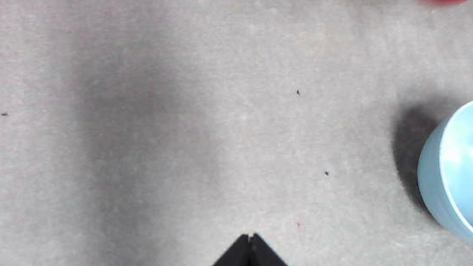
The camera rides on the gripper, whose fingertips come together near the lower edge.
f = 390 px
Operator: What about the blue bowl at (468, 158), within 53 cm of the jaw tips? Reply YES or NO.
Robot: YES
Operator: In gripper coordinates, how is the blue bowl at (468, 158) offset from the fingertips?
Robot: right by 19.9 cm, then down by 4.6 cm, then forward by 23.3 cm
